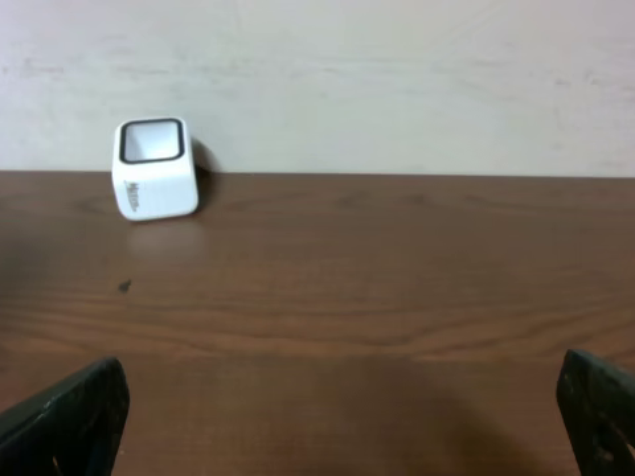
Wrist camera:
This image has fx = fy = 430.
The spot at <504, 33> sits 51 centimetres from the camera.
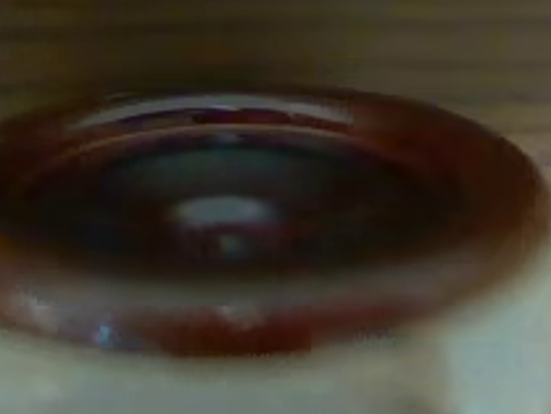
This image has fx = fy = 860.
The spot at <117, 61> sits 11 centimetres from the camera.
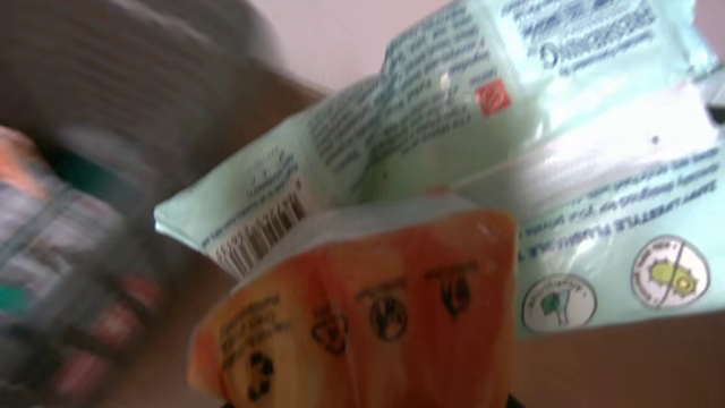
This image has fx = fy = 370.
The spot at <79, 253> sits 39 centimetres from the camera.
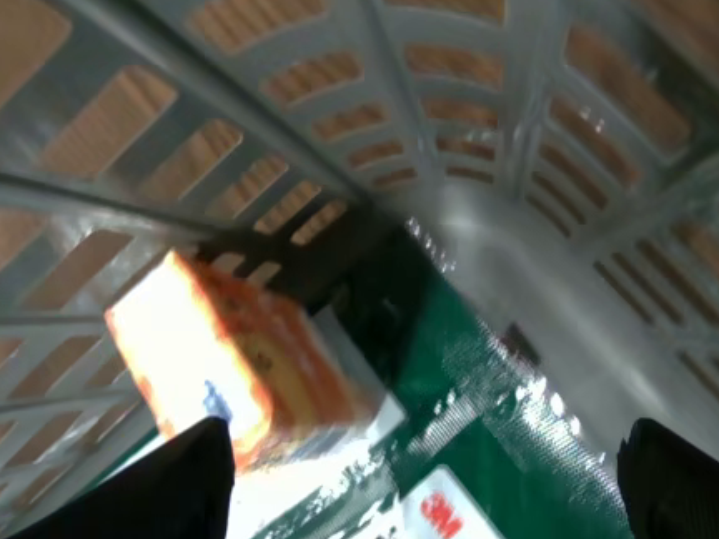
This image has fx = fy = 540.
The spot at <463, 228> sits 19 centimetres from the camera.
